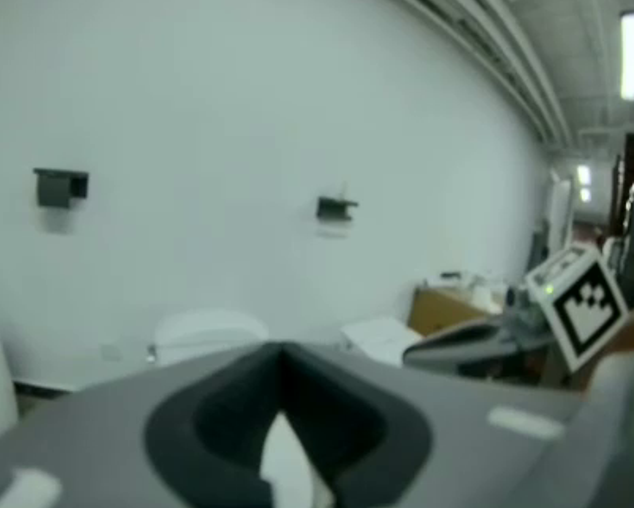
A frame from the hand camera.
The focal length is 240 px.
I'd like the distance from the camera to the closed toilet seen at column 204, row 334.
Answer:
About 67.2 cm
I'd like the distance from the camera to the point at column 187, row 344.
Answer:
About 64.3 cm
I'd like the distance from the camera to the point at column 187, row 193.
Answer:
About 79.2 cm
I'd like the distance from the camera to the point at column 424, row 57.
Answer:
About 123.2 cm
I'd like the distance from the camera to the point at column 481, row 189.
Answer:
About 191.7 cm
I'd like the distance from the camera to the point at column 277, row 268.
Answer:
About 107.6 cm
